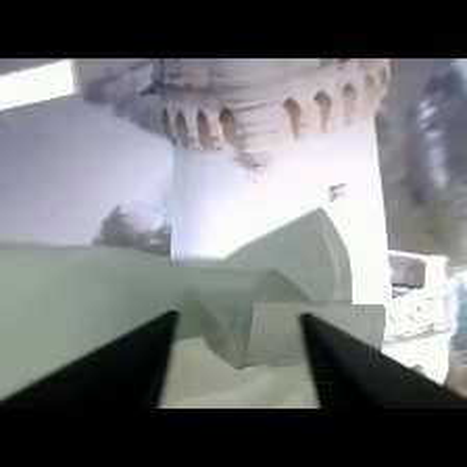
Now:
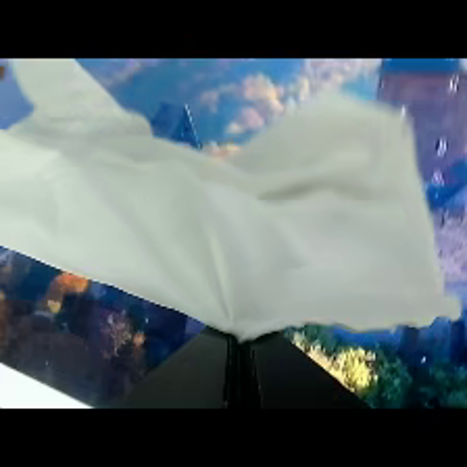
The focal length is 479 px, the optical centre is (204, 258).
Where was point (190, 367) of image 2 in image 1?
on the gripper
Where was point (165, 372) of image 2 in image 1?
on the gripper
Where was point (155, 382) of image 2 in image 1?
on the gripper
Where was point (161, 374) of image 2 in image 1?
on the gripper
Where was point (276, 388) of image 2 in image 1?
on the gripper
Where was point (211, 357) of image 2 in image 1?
on the gripper
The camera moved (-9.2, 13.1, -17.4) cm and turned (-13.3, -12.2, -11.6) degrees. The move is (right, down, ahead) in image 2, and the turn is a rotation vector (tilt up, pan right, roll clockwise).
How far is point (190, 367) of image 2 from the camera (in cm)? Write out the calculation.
In image 1: it moves with the camera, so can't triangulate
Depth by eye: about 12.2 cm
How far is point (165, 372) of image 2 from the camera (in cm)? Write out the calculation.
In image 1: it moves with the camera, so can't triangulate
Depth by eye: about 11.8 cm
